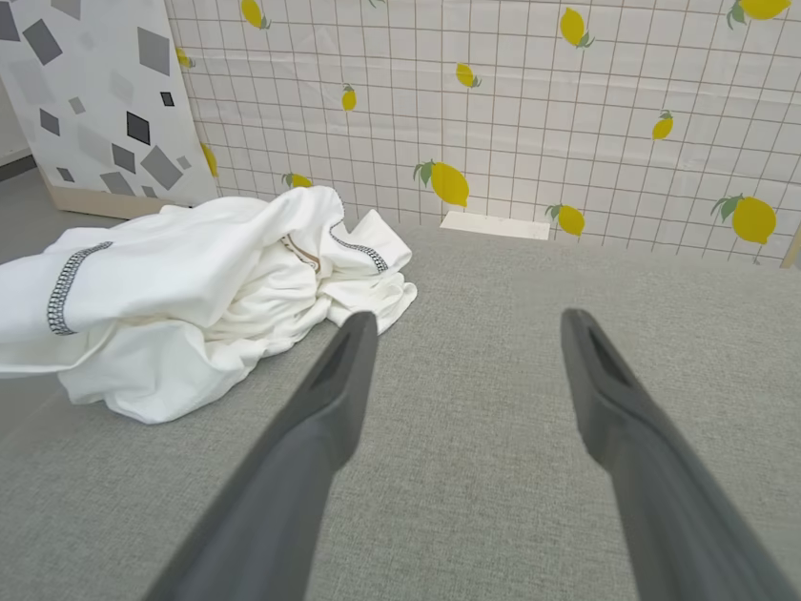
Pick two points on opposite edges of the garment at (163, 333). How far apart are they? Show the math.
Actual span ≈ 12.3 cm
Opposite edges: (136, 219), (183, 415)
Span in the image = √((183 - 136)² + (415 - 219)²) = 202 px
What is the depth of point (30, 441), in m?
0.26
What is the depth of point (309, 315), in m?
0.32
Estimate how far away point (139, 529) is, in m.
0.21
